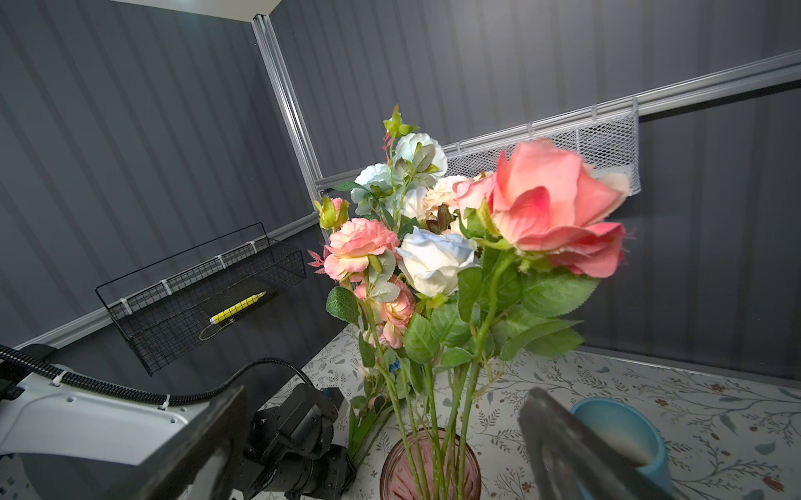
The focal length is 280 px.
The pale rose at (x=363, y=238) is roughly 4.0 centimeters across.
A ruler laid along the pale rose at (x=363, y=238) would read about 6.8 centimeters.
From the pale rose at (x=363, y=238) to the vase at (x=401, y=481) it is 24.1 centimeters.
